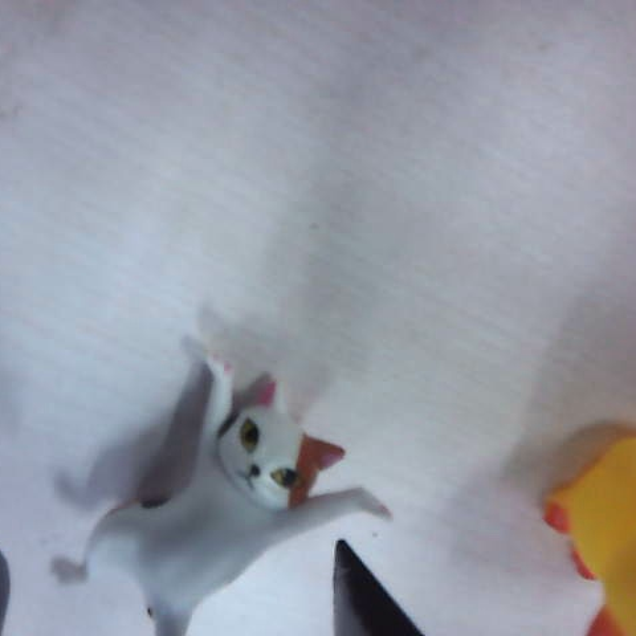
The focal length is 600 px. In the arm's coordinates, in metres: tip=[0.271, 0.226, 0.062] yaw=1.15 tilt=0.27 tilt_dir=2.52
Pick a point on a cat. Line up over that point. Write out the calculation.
Cat: at (167, 603)
Going straight down, the gripper lands at: (182, 458)
Gap right in the image ≈ -0.002 m
Gap up in the image ≈ -0.023 m
Image right, in the arm's axes = (cos(yaw), sin(yaw)) = (cos(1.15), sin(1.15)) = (0.408, 0.913)
Image up, in the arm's axes = (-sin(yaw), cos(yaw)) = (-0.913, 0.408)
Move = gap right × image right + gap up × image up = -0.002 × (0.408, 0.913) + (-0.023) × (-0.913, 0.408) = (0.020, -0.011) m
New position = tip + move = (0.271, 0.226) + (0.020, -0.011) = (0.291, 0.215) m
Length of the move = √(0.020² + (-0.011)²) = 0.023 m
Lined up already (within 0.02 m)? 0.023 ≥ 0.02, so no
